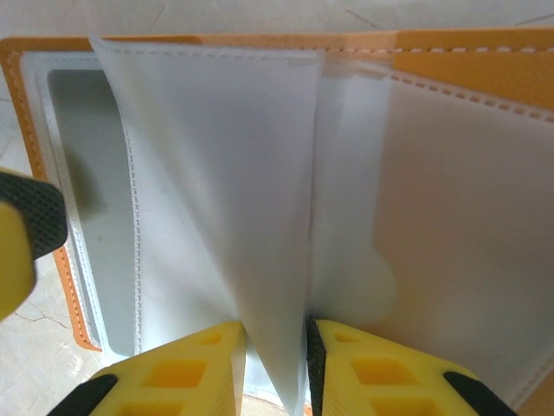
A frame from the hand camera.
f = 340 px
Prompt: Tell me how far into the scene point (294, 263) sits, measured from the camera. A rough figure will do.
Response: 8 centimetres.

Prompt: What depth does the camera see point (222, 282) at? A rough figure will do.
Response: 8 centimetres.

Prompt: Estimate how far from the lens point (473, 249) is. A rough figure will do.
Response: 7 centimetres.

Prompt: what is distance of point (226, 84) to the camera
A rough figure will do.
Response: 7 centimetres.

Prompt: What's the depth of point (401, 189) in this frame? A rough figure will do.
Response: 7 centimetres.

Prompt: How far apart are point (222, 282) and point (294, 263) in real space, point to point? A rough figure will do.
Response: 2 centimetres.

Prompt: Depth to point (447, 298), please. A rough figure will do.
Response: 8 centimetres.

